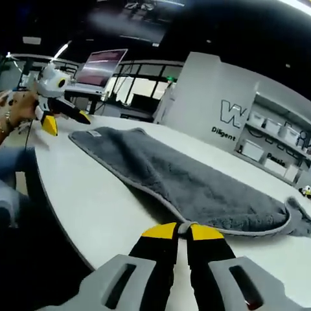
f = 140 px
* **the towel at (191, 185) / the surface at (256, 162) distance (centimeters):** 219.6
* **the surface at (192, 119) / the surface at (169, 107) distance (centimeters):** 57.3
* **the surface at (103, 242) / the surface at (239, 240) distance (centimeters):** 16.6
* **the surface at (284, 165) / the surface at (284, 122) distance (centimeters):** 89.7
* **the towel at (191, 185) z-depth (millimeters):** 253
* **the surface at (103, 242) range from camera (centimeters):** 9.8
